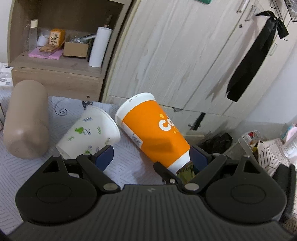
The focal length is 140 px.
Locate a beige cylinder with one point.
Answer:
(26, 118)

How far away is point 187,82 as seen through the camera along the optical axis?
57.7 cm

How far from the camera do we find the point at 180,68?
0.52 m

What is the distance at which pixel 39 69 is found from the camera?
39.9 cm

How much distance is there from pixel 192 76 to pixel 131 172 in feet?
1.57

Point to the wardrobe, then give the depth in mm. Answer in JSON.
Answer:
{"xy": [176, 56], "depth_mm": 472}

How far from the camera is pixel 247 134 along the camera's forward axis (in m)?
0.73

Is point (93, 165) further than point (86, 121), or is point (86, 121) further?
point (86, 121)

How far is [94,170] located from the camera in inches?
2.92

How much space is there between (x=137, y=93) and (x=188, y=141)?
0.61 meters

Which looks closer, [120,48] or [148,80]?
[120,48]

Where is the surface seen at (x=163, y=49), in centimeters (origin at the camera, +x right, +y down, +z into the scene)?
(4.6, -22.8, 44.7)

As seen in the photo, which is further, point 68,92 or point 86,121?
point 68,92

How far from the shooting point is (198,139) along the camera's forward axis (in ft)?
3.27

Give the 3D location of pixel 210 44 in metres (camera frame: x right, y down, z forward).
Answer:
(0.236, -0.276, 0.457)

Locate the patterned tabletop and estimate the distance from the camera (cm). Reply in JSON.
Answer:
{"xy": [130, 159], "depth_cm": 22.9}

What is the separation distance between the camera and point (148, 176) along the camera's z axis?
219 mm

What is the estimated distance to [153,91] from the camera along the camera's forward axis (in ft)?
1.88

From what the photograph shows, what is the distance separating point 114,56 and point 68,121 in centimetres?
30.6

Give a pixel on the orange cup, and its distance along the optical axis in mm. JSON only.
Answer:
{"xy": [153, 135], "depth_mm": 210}

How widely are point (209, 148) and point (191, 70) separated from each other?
72.8 cm
